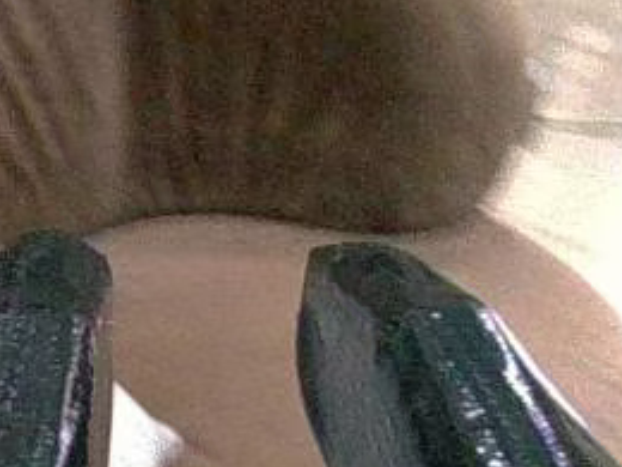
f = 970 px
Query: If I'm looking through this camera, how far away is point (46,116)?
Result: About 0.705 m.
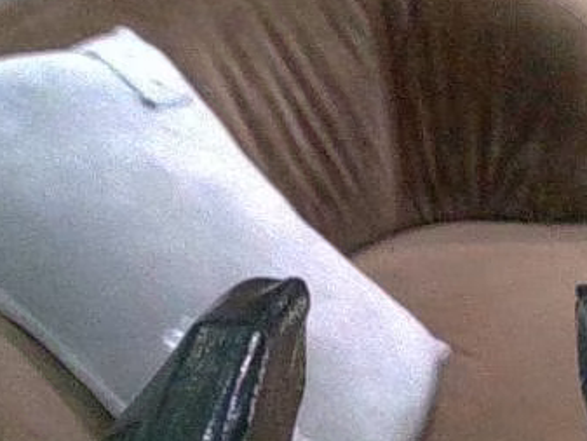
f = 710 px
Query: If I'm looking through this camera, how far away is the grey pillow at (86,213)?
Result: About 0.483 m.
